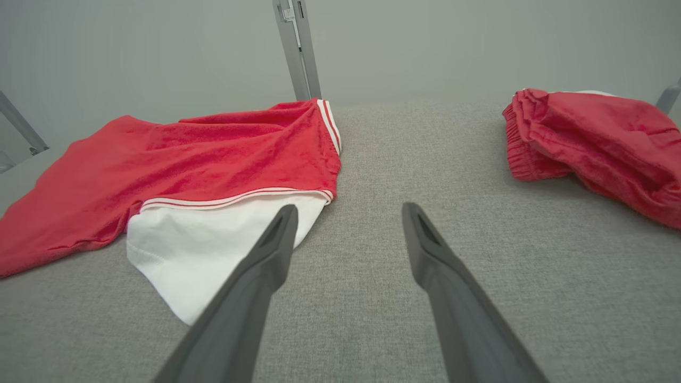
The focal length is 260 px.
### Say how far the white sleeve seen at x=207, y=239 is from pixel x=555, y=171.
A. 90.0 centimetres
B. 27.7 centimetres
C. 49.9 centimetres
B.

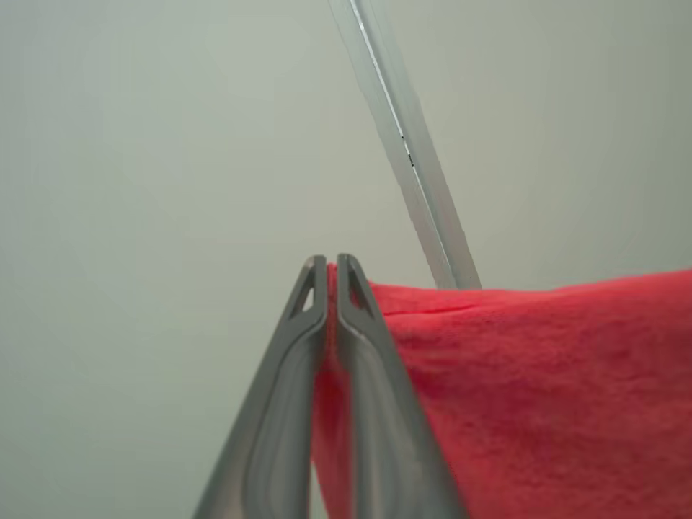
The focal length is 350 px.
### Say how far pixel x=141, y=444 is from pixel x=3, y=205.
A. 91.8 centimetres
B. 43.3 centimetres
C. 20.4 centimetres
B.

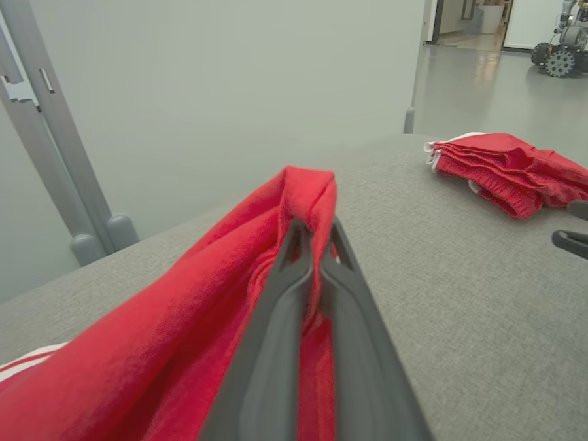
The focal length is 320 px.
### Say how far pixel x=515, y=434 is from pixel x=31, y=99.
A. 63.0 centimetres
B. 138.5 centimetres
A.

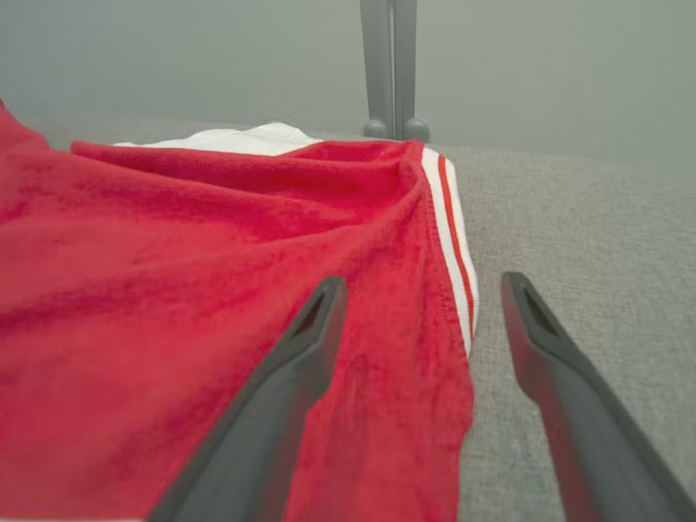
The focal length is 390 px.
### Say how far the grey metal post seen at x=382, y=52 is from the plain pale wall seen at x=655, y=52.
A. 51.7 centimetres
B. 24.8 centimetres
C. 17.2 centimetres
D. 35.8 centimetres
D.

